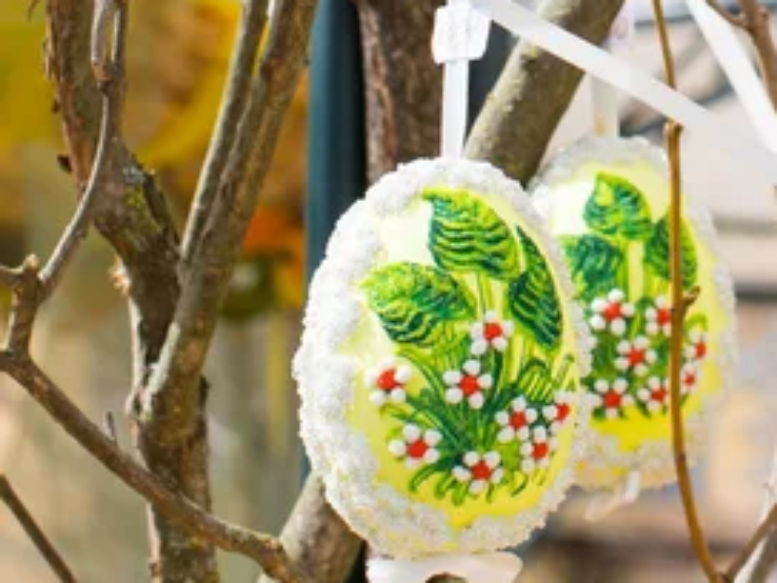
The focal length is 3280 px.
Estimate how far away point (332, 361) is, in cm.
64.7
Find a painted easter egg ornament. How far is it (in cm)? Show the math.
Location: (444, 372)
Edge pixels: (444, 161), (444, 572)
Apparent size = 572 - 161 = 411 px
Actual size: about 8.1 cm
Distance = focal length * actual size / apparent size = 3280 * 8.1 / 411 = 64.6 cm
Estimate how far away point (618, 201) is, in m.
0.744
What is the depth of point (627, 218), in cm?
74.3
